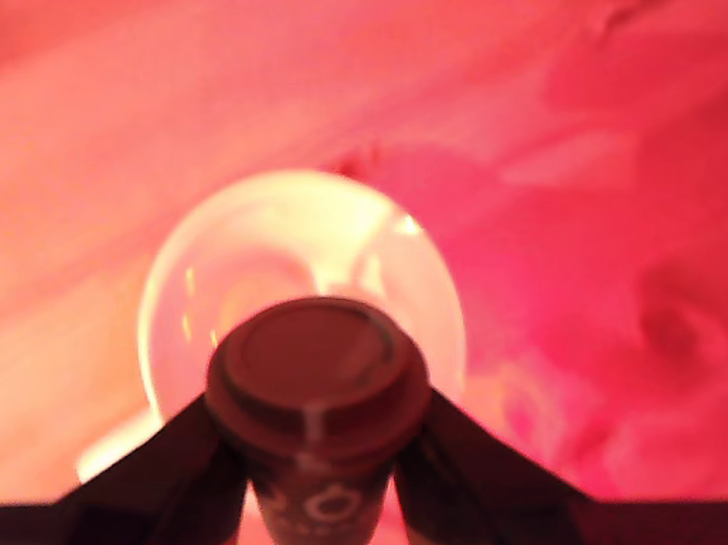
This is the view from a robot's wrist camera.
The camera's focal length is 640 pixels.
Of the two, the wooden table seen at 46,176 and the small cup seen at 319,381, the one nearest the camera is the small cup.
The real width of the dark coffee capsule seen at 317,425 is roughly 3 centimeters.
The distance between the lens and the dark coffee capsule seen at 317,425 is 8 centimeters.
